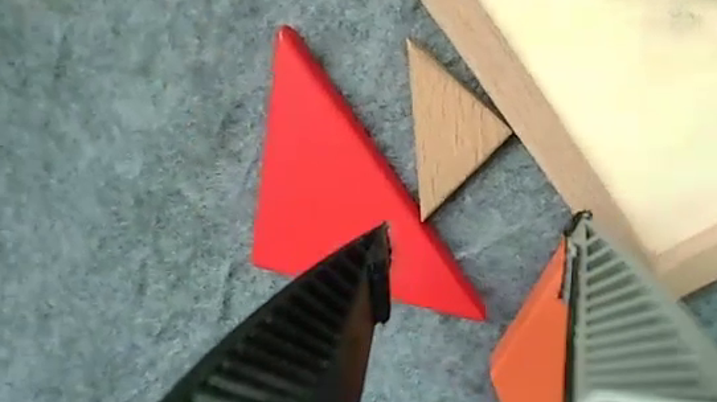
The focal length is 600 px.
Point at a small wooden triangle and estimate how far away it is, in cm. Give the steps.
Location: (450, 122)
Endpoints: (414, 129), (505, 121)
Apparent size = sqrt((505 - 414)**2 + (129 - 121)**2) = 91 px
True size ~ 2.3 cm
Distance = focal length * true size / apparent size = 600 * 2.3 / 91 = 15.2 cm
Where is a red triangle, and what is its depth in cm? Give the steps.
Location: (324, 176)
Endpoints: (253, 261), (392, 167)
Apparent size = sqrt((392 - 253)**2 + (261 - 167)**2) = 168 px
True size ~ 4.8 cm
Distance = focal length * true size / apparent size = 600 * 4.8 / 168 = 17.1 cm
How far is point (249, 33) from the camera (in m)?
0.15
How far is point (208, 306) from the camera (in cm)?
18.4
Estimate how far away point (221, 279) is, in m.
0.18
